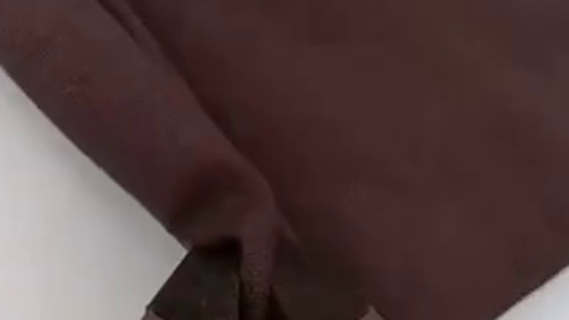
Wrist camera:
Query: Say how far the spot at pixel (40,127) is from the spot at pixel (212,263).
[1] 8.6 centimetres
[2] 4.7 centimetres
[3] 2.5 centimetres
[4] 1.4 centimetres
Result: [1] 8.6 centimetres
Query: Which of the spot at pixel (230,247) or the spot at pixel (40,127) is the shorter distance from the camera?
[1] the spot at pixel (40,127)
[2] the spot at pixel (230,247)
Result: [2] the spot at pixel (230,247)
Query: What depth does the camera see the spot at pixel (562,8) at?
[1] 117.2 centimetres
[2] 16.5 centimetres
[3] 61.0 centimetres
[4] 31.8 centimetres
Result: [2] 16.5 centimetres
Query: Is the spot at pixel (524,188) nearer than 20 centimetres to the camera or not?
[1] Yes
[2] No
Result: [1] Yes
